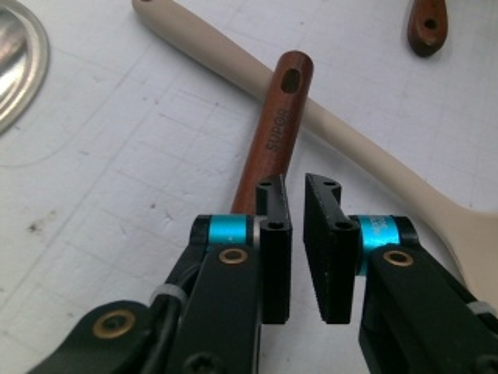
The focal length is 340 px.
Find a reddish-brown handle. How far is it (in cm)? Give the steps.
Location: (271, 147)
Endpoints: (257, 129), (294, 140)
Span in pixels = √((294 - 257)² + (140 - 129)²) = 39 px
True span ≈ 1.6 cm
Depth = focal length · true span / span in pixels = 340 · 1.6 / 39 = 13.9 cm
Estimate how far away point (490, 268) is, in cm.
14.8
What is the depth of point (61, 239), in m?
0.15
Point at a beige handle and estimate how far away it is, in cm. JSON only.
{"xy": [170, 21], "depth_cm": 19.3}
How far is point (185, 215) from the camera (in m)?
0.16
